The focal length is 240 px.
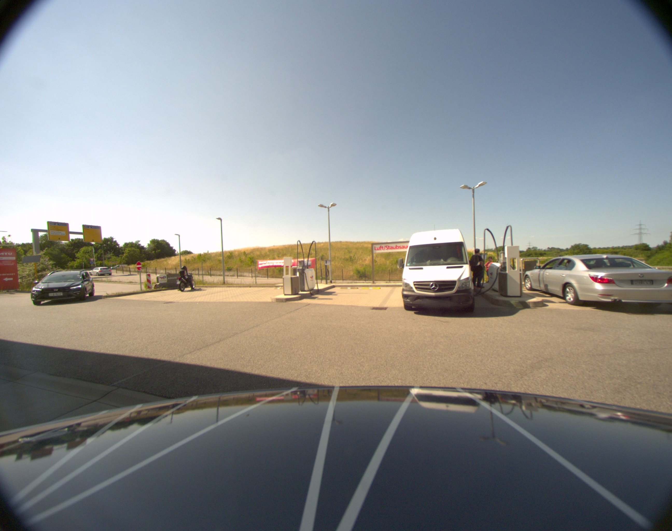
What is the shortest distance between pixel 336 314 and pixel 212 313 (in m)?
4.57

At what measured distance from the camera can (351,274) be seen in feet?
113

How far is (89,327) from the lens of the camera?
7.22m

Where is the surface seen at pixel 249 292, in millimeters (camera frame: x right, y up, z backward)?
(-5311, -1482, -14224)

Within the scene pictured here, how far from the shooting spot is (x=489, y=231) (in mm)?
8952

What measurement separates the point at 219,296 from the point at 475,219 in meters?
14.4

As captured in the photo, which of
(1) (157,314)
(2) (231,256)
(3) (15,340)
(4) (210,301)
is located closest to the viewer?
(3) (15,340)

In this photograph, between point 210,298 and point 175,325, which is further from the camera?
point 210,298

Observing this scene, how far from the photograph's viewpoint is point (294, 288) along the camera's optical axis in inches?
405

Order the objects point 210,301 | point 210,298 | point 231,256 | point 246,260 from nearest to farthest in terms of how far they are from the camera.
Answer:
1. point 210,301
2. point 210,298
3. point 246,260
4. point 231,256

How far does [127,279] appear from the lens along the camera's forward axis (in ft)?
108

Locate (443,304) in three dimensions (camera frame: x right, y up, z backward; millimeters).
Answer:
(2779, -961, -6181)

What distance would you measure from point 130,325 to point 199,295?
6817 millimetres

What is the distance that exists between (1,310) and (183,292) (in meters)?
7.16

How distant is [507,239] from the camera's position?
8.76 meters

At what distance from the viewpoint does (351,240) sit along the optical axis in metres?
71.7

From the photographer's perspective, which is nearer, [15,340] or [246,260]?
[15,340]

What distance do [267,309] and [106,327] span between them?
15.4 feet

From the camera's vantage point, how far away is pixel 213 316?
8086mm

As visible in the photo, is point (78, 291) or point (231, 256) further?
point (231, 256)

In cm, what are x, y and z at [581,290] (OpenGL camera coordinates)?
(675, -62, -653)

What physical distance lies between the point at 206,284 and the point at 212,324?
1517 centimetres

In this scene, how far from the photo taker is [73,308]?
36.2 feet
